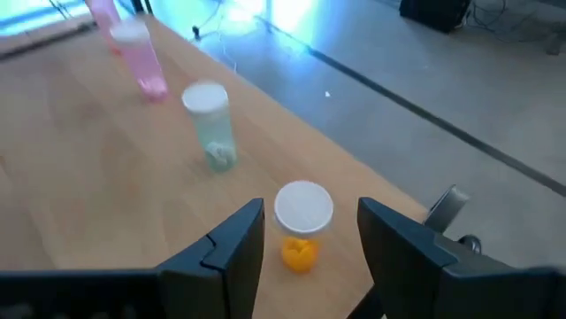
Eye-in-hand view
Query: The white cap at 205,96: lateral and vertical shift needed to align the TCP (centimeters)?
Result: left by 6.1, up by 3.1
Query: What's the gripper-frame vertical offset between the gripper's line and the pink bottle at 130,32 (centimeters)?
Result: up by 7.0
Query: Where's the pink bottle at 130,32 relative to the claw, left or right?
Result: left
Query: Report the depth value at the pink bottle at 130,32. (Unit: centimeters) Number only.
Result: 21.7
